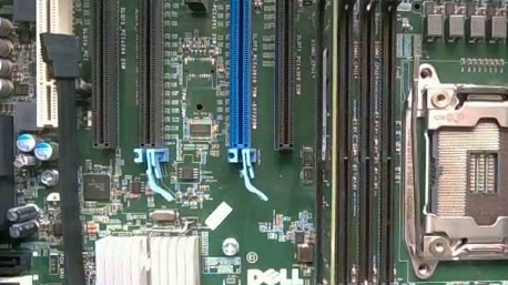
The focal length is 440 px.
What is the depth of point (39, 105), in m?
0.184
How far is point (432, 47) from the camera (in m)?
0.210
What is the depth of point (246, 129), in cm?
19.8
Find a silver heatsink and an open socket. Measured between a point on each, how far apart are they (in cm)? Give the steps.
Silver heatsink: at (145, 282), depth ≈ 19.5 cm
Open socket: at (485, 172), depth ≈ 21.2 cm
Gap in the image plane ≈ 16.6 cm
Depth gap = 21.2 - 19.5 = 1.7 cm
Distance = sqrt(gap in the image plane^2 + depth gap^2) = sqrt(16.6^2 + 1.7^2) = 16.7 cm
